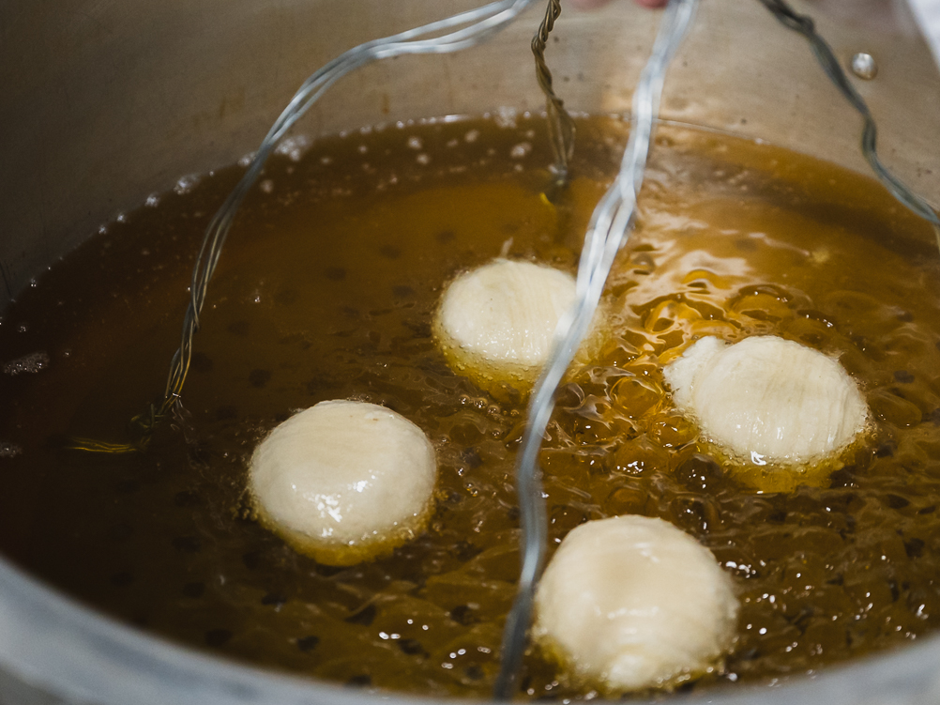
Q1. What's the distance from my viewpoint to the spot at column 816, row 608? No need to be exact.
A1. About 75 centimeters

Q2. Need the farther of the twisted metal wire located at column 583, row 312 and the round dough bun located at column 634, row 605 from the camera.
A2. The round dough bun

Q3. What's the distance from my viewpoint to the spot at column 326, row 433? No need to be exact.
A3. About 80 centimeters

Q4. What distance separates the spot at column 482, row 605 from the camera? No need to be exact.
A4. About 75 centimeters

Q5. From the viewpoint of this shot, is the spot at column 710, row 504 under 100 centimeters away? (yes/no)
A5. Yes

